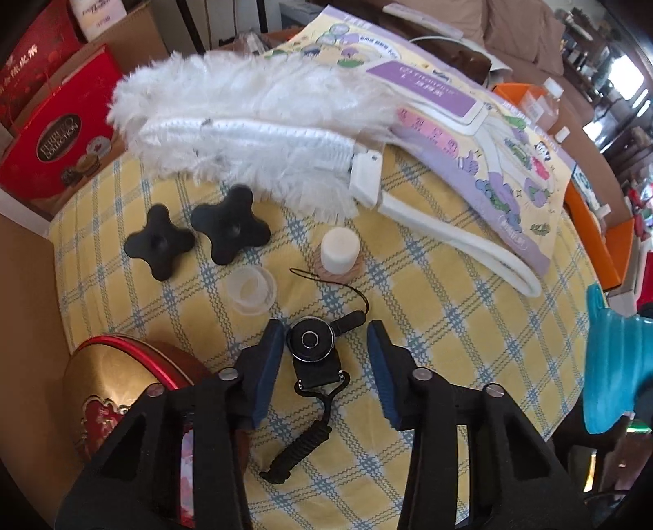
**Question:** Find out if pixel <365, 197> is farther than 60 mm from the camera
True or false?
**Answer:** true

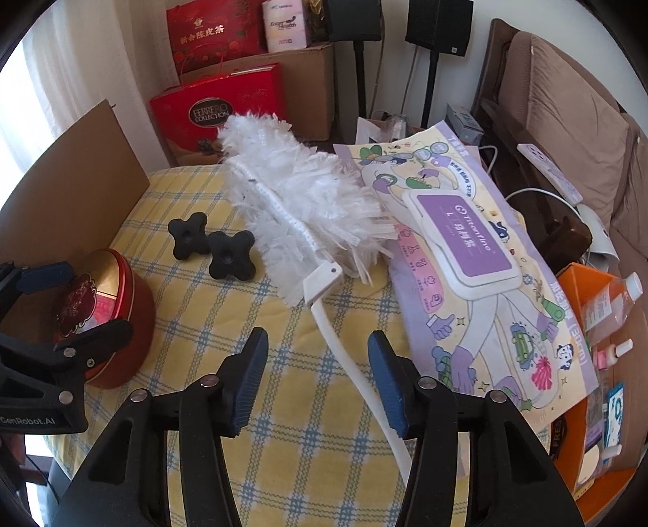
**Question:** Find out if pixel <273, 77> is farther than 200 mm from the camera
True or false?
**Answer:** true

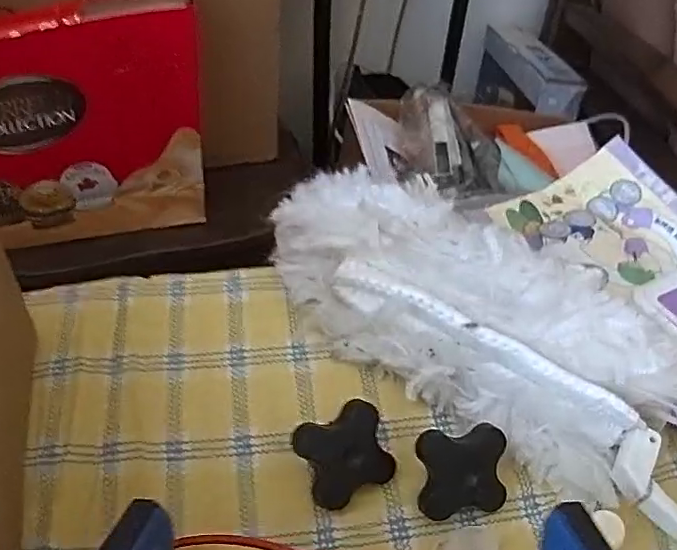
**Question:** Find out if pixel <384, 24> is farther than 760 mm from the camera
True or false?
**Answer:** true

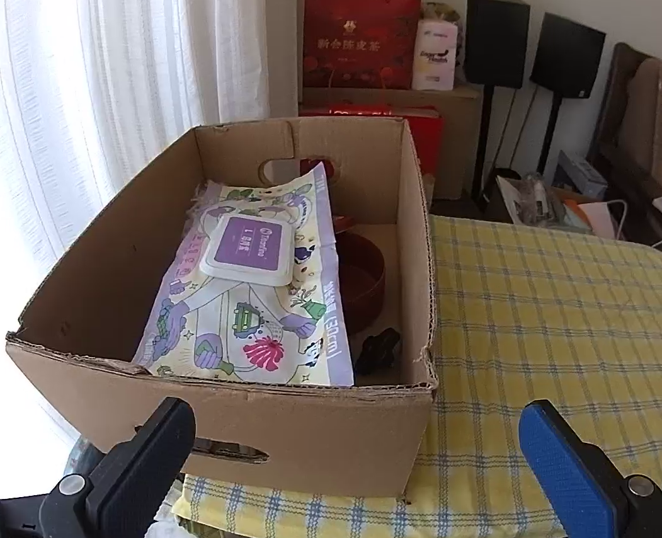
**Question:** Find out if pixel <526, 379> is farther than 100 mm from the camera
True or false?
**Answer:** true

